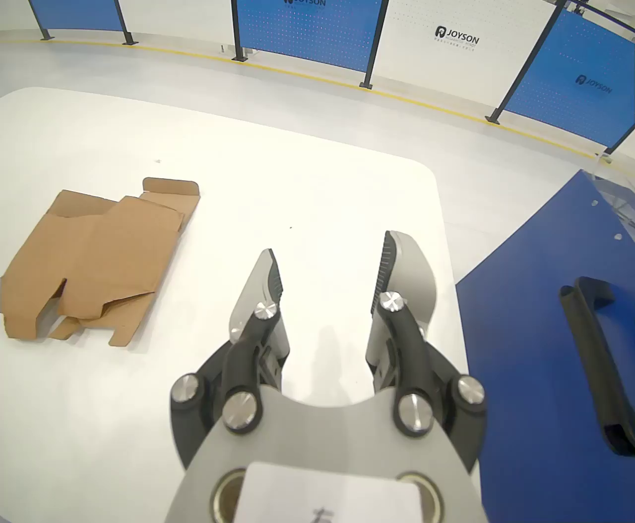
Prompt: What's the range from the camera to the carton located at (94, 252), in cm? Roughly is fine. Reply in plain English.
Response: From where the picture was taken, the carton located at (94, 252) is about 23 cm away.

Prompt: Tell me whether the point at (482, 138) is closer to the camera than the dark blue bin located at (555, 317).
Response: No

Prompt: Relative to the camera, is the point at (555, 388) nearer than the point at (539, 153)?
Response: Yes

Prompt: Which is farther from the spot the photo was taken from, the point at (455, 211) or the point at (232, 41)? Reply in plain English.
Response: Given the point at (455, 211) and the point at (232, 41), the farther one from the lens is the point at (232, 41).

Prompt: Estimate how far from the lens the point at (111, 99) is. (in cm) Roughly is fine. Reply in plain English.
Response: In this image, the depth of the point at (111, 99) is roughly 48 cm.

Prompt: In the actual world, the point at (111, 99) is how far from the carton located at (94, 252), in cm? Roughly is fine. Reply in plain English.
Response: The Euclidean distance from the point at (111, 99) to the carton located at (94, 252) measures 47 cm.

